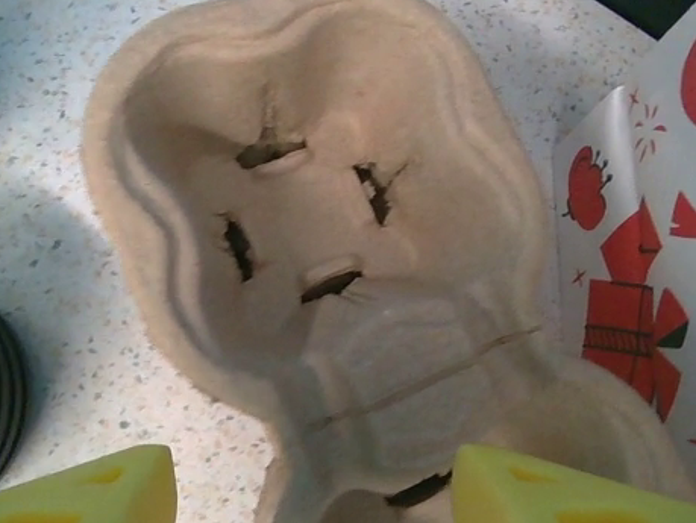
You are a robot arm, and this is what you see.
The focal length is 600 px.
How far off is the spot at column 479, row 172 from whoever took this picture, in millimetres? About 161mm.
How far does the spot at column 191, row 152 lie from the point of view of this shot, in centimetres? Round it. About 17cm.
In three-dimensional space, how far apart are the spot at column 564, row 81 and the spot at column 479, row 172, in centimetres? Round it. About 17cm.
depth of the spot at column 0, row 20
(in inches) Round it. About 10in.
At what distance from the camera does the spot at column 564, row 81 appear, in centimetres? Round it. About 30cm.
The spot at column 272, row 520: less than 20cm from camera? Yes.
